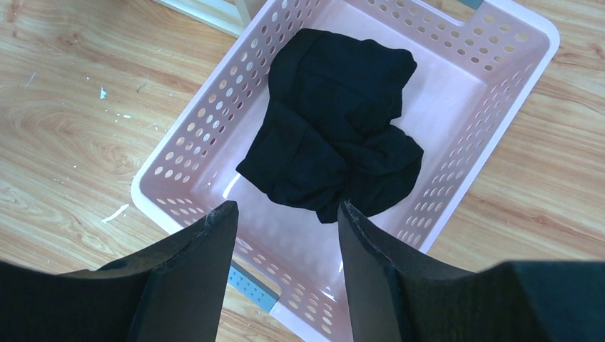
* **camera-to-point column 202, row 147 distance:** 287 mm
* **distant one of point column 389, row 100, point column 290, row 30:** Point column 290, row 30
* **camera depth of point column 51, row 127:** 343 mm
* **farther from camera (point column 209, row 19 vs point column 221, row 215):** Point column 209, row 19
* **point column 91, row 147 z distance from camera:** 335 mm
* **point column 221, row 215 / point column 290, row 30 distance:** 235 mm
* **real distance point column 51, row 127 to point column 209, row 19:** 217 mm
